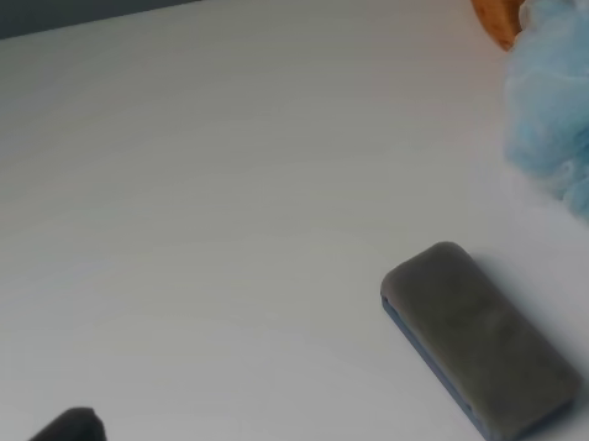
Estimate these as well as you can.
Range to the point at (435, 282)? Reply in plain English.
Around 40.4 cm.
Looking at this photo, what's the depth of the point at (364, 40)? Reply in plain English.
Close to 61.4 cm.
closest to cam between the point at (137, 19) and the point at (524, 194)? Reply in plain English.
Pretty sure it's the point at (524, 194).
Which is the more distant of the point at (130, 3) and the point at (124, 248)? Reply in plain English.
The point at (130, 3) is the farther one.
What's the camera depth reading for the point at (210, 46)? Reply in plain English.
65.1 cm.
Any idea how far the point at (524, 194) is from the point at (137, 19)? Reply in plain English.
40.9 cm or so.
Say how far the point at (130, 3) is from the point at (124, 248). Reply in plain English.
Just about 40.0 cm.
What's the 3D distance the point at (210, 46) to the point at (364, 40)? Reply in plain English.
Just about 13.4 cm.
